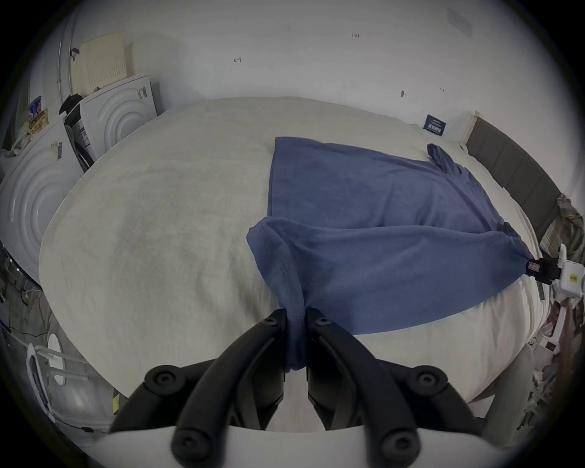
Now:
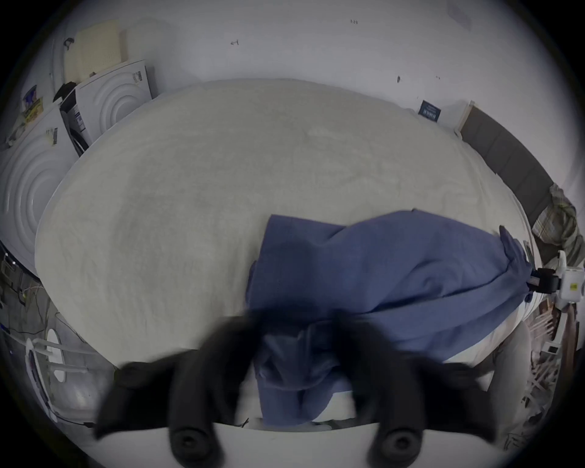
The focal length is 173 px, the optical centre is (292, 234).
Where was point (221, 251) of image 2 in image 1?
[206, 308]
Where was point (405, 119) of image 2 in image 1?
[410, 137]
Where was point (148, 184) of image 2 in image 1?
[141, 223]
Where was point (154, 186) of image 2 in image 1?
[146, 226]
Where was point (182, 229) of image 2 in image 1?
[171, 281]
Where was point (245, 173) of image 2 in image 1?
[233, 219]
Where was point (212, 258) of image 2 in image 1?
[198, 315]
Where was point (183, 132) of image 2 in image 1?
[177, 163]
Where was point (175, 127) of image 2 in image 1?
[170, 156]
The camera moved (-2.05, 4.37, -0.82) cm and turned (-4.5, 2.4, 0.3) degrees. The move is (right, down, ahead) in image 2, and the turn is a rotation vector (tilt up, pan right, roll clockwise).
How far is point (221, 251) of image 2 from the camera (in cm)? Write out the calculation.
Same point in image 1: (206, 308)
Lens distortion: too large to triangulate
Depth: about 15.1 cm
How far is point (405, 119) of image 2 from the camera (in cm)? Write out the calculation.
Same point in image 1: (410, 137)
Lens distortion: too large to triangulate
Depth: about 50.2 cm
